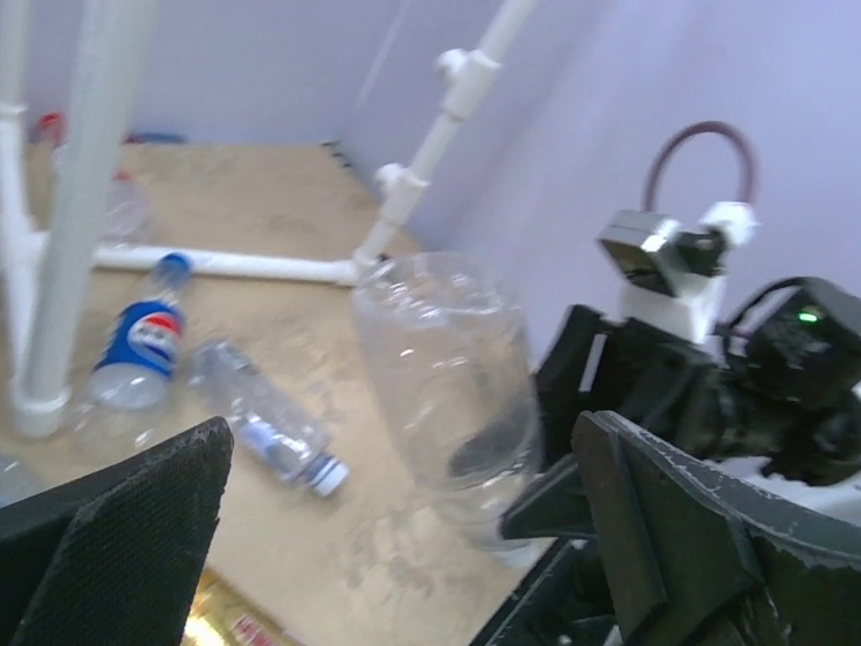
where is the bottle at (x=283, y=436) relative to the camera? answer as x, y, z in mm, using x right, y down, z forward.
-143, 96, 509
